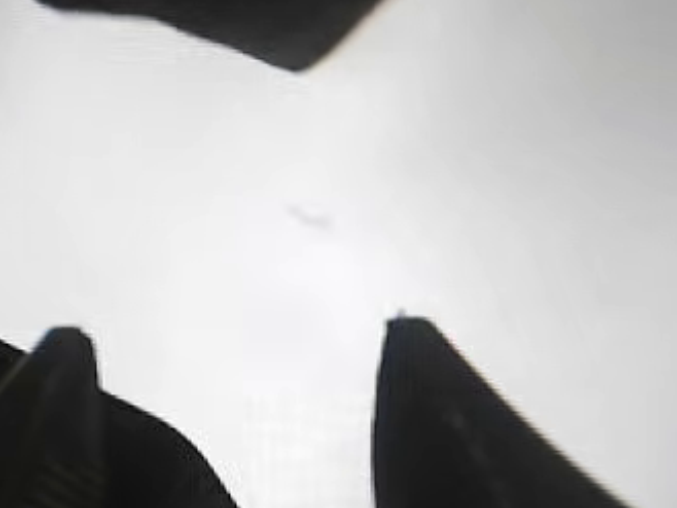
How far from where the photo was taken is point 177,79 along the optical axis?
0.33 metres

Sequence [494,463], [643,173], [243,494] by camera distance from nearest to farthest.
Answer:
[494,463] → [643,173] → [243,494]

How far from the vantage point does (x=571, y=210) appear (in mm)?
312

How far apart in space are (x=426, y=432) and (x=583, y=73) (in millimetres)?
224

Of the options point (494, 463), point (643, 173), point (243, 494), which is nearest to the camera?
point (494, 463)

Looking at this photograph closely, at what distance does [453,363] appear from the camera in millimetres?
109

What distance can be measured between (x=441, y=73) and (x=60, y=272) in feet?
0.51

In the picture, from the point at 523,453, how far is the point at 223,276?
259 mm

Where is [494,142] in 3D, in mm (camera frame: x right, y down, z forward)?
(48, -34, 313)

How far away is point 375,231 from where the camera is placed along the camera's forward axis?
12.92 inches

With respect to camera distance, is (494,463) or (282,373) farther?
(282,373)

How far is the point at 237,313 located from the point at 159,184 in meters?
0.05

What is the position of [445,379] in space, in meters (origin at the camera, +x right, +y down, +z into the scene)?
(0.011, 0.013, 0.105)

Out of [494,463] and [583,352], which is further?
[583,352]

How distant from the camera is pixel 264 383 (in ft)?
1.15

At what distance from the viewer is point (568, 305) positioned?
0.32 meters

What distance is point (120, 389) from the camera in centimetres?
36.5

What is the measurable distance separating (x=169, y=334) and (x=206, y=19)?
114 mm

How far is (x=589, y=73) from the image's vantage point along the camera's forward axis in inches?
11.86

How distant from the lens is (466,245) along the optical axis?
1.057 ft

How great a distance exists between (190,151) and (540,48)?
4.64 inches

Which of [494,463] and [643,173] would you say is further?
[643,173]

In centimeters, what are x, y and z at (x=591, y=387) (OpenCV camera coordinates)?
(7.7, 4.1, 32.3)
